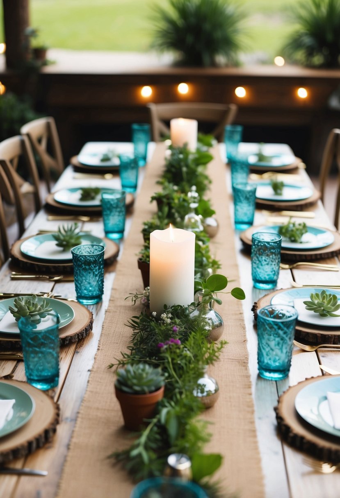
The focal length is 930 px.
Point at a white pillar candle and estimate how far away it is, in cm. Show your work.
Position in the image: (171, 268)
Edge pixels: (158, 316), (174, 228)
Apparent size = √((174 − 158)² + (316 − 228)²) = 89 px
Actual size ≈ 17.7 cm
Distance = focal length × actual size / apparent size = 930 × 17.7 / 89 = 185.0 cm
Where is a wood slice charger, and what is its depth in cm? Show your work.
Position in the image: (55, 265)
Edge pixels: (12, 262), (118, 254)
Apparent size = √((118 − 12)² + (262 − 254)²) = 106 px
Actual size ≈ 25.7 cm
Distance = focal length × actual size / apparent size = 930 × 25.7 / 106 = 225.5 cm
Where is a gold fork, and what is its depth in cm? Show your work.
Position in the image: (309, 264)
Edge pixels: (279, 264), (338, 267)
Apparent size = √((338 − 279)² + (267 − 264)²) = 59 px
Actual size ≈ 14.4 cm
Distance = focal length × actual size / apparent size = 930 × 14.4 / 59 = 227.0 cm
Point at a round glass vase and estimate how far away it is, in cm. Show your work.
Position in the image: (208, 317)
Edge pixels: (195, 294), (219, 338)
Apparent size = √((219 − 195)² + (338 − 294)²) = 50 px
Actual size ≈ 9.7 cm
Distance = focal length × actual size / apparent size = 930 × 9.7 / 50 = 180.4 cm
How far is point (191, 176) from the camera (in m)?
2.819
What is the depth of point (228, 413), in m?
1.654
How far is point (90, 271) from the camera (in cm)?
201.9
